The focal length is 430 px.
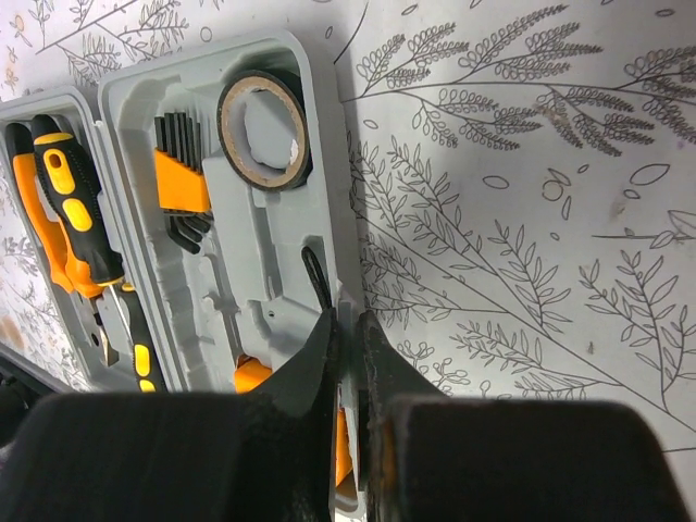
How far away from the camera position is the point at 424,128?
0.453ft

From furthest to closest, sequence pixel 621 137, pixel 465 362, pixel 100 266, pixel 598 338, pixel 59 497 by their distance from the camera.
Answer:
pixel 100 266, pixel 465 362, pixel 598 338, pixel 621 137, pixel 59 497

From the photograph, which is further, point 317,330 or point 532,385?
point 532,385

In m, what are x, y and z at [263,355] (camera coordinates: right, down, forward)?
(-0.042, 0.042, 0.202)

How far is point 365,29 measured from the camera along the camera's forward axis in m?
0.137

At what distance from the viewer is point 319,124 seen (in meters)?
0.136

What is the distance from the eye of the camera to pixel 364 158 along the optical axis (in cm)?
15.4

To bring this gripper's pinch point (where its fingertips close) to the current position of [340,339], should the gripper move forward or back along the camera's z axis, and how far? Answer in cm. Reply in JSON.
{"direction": "back", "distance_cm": 3.2}

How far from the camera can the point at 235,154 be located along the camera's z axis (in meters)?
0.160

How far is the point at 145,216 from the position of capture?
20.9 centimetres

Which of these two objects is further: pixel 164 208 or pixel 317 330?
pixel 164 208

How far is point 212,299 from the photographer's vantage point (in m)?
0.210

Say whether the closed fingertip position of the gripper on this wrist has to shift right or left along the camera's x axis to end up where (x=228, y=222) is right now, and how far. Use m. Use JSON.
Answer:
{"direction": "left", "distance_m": 0.051}

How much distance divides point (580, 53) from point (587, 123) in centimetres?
1.8

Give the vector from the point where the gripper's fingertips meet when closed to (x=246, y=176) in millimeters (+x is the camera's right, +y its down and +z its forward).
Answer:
(-39, -52, 12)

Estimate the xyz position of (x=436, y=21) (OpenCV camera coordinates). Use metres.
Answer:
(0.025, -0.073, 0.125)

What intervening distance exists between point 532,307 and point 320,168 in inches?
3.28

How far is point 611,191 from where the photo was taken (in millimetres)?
116

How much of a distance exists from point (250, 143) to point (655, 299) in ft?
0.467

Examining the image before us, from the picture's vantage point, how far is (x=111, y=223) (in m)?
0.223

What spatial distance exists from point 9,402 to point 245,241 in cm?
45.3

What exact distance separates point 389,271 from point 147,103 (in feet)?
0.442

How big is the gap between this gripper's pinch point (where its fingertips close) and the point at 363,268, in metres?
0.028

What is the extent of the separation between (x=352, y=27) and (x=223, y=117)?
56mm

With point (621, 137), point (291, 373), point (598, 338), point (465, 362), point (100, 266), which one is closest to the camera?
point (291, 373)

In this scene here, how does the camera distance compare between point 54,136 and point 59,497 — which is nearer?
point 59,497

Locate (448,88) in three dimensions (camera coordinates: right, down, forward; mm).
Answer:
(30, -54, 130)
